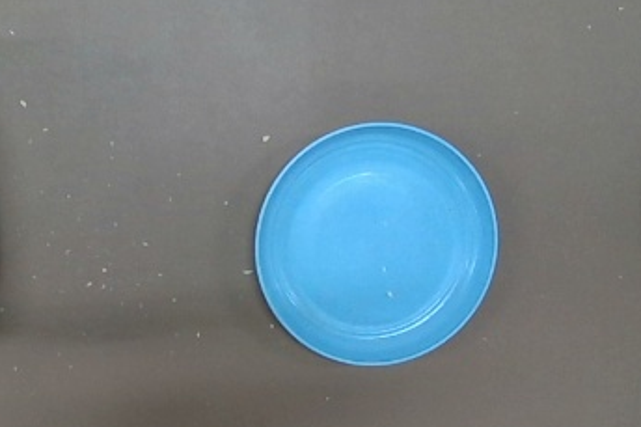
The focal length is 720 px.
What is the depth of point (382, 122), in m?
0.590
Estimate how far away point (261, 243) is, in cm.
58.6
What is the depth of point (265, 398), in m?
0.631
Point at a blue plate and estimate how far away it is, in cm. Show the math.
Location: (379, 220)
Edges: (376, 123), (376, 364)
Apparent span = 364 - 123 = 241 px
Actual span ≈ 19.8 cm
Distance from the camera = focal length * actual span / apparent span = 720 * 19.8 / 241 = 59.2 cm
